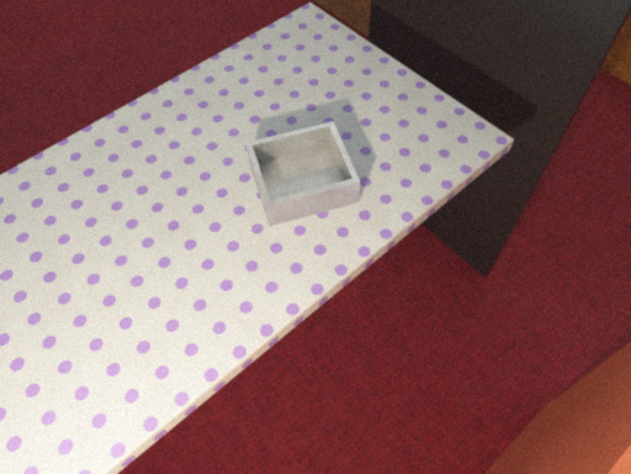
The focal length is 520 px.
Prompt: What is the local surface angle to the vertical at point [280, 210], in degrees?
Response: 0

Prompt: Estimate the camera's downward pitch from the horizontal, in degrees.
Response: 58

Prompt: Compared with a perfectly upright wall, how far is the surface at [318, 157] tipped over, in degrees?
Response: 90

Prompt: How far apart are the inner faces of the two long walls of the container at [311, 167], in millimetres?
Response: 108

